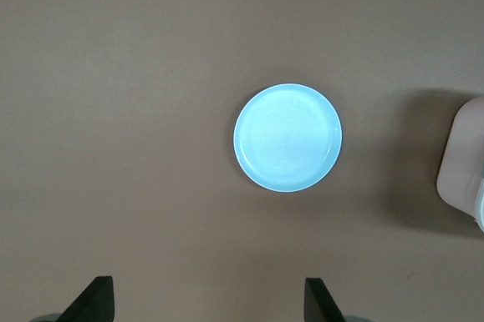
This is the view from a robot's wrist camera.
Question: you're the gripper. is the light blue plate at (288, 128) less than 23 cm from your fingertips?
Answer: No

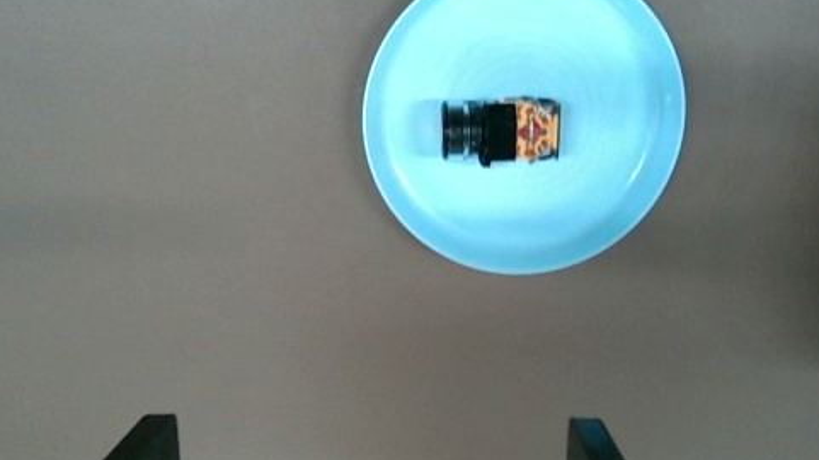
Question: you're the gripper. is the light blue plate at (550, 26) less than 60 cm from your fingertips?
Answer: Yes

